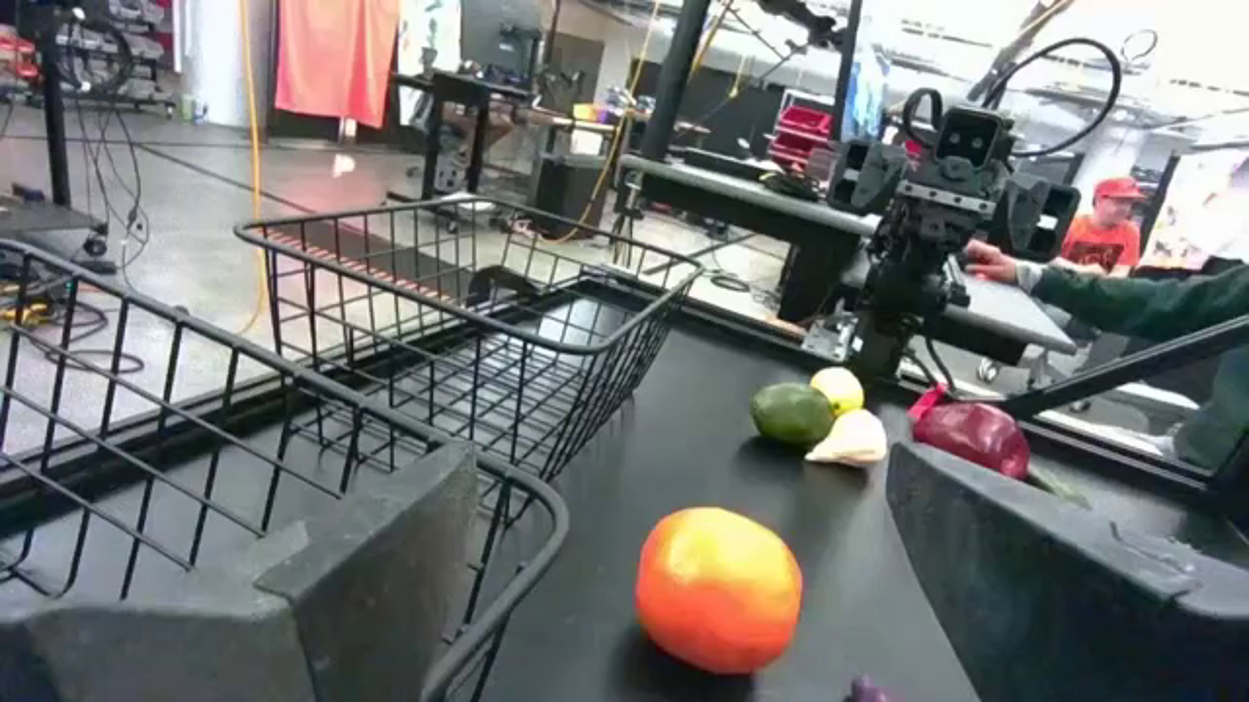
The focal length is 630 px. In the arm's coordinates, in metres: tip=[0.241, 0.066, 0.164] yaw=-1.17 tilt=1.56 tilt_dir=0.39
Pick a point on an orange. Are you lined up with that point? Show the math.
Orange: pixel (721, 584)
Where the gripper would land if it went straight down: below the picture
Error right in the picture ≈ 0.058 m
Error up in the picture ≈ 0.118 m
Picture right, in the arm's axes = (cos(yaw), sin(yaw)) = (cos(-1.17), sin(-1.17)) = (0.390, -0.921)
Picture up, in the arm's axes = (-sin(yaw), cos(yaw)) = (0.921, 0.390)
Move = error right × picture right + error up × picture up = 0.058 × (0.390, -0.921) + 0.118 × (0.921, 0.390) = (0.131, -0.007) m
Goal = tip + move = (0.241, 0.066) + (0.131, -0.007) = (0.372, 0.059) m
Length of the move = √(0.131² + (-0.007)²) = 0.131 m
Lined up (within 0.02 m)? 0.131 ≥ 0.02, so no
